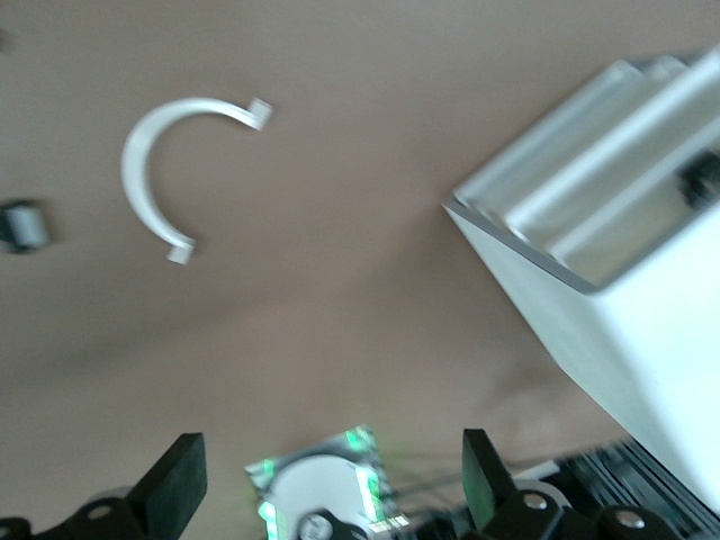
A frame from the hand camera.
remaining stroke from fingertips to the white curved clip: 29.1 centimeters
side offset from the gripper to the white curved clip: Left: 20.5 centimeters
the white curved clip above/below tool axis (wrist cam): Up: 18.8 centimeters
